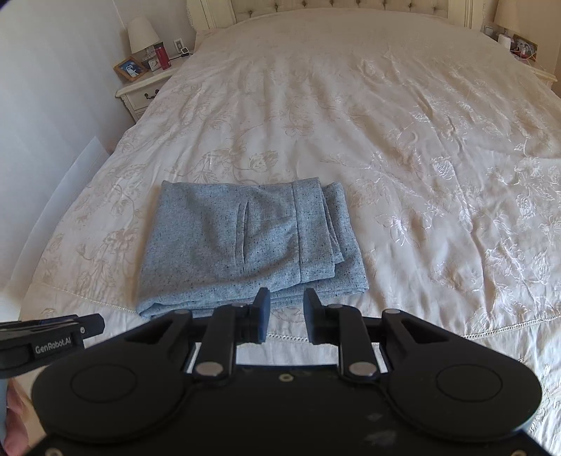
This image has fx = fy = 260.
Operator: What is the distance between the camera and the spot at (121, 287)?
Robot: 37.1 cm
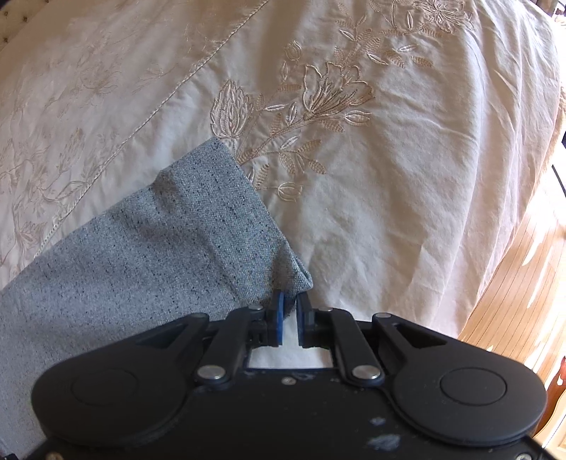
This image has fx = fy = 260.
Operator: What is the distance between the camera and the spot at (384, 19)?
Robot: 16.1 cm
